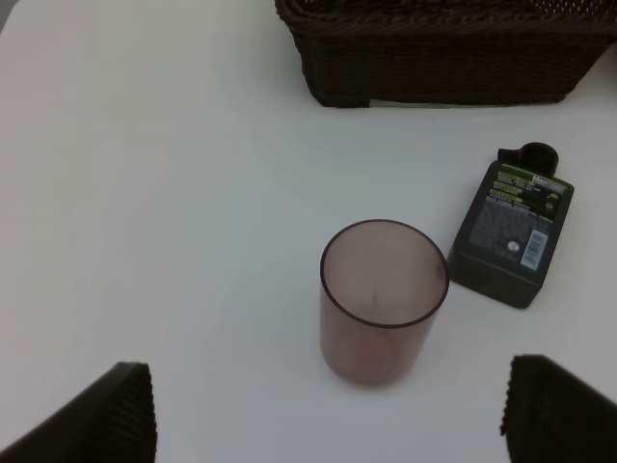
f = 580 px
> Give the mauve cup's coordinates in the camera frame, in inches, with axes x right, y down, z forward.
(1.7, 1.6, 14.4)
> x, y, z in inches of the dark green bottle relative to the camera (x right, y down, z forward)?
(5.3, 0.0, 15.6)
